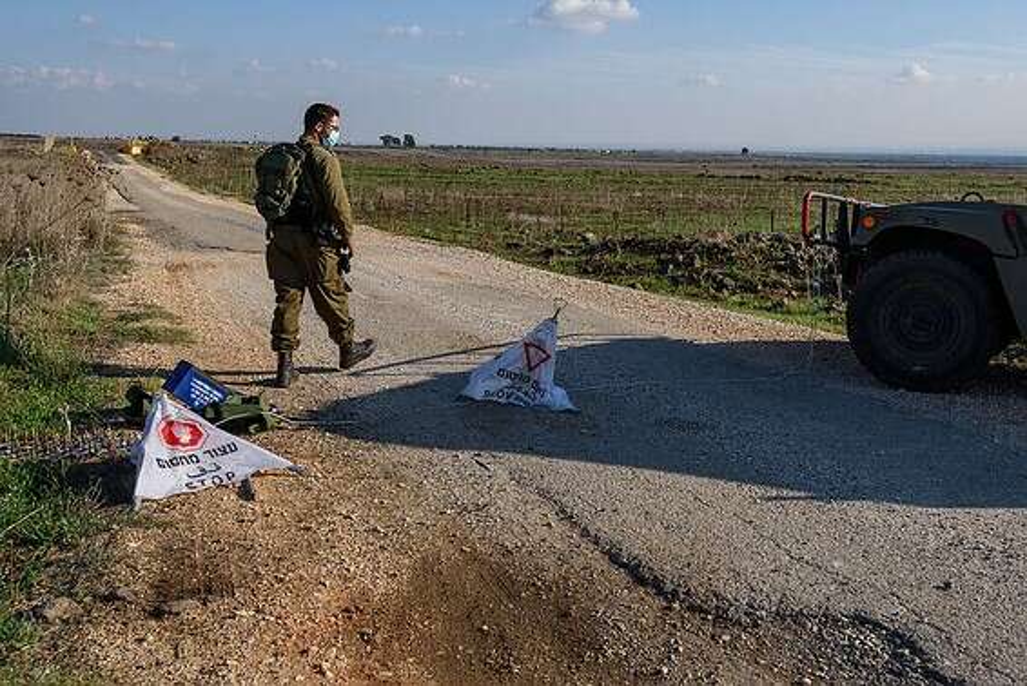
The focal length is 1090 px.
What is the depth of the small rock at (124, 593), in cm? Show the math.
Endpoints: (107, 593), (138, 599)
Real span ≈ 12.6 cm
Span in the image = √((138 − 107)² + (599 − 593)²) = 32 px
Depth = focal length × real span ÷ span in the image = 1090 × 12.6 ÷ 32 = 429.2 cm
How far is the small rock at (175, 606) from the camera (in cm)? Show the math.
Endpoints: (153, 610), (202, 605)
Real span ≈ 19.4 cm
Span in the image = √((202 − 153)² + (610 − 605)²) = 49 px
Depth = focal length × real span ÷ span in the image = 1090 × 19.4 ÷ 49 = 431.6 cm
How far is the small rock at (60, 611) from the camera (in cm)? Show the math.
Endpoints: (39, 615), (78, 603)
Real span ≈ 15.6 cm
Span in the image = √((78 − 39)² + (615 − 603)²) = 41 px
Depth = focal length × real span ÷ span in the image = 1090 × 15.6 ÷ 41 = 414.7 cm
